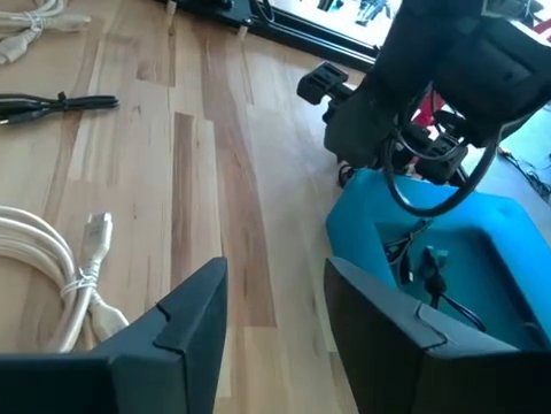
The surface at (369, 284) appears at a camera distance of 87 millimetres.
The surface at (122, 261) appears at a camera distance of 272 millimetres.
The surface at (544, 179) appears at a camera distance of 3148 millimetres.
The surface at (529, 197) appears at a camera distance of 2862 millimetres.
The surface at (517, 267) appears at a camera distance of 461 millimetres.
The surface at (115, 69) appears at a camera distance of 389 millimetres.
